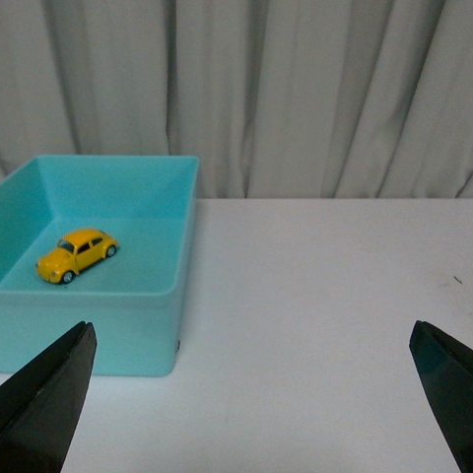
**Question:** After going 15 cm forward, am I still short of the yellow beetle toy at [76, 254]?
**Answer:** yes

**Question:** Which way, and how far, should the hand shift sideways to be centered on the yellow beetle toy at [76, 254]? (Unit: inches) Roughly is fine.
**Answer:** That's 7 in to the left.

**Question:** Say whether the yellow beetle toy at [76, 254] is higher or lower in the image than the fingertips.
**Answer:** The yellow beetle toy at [76, 254] is higher in the image.

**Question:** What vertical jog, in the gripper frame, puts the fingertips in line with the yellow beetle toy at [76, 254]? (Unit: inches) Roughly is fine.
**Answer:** The gripper should go 7 in down.

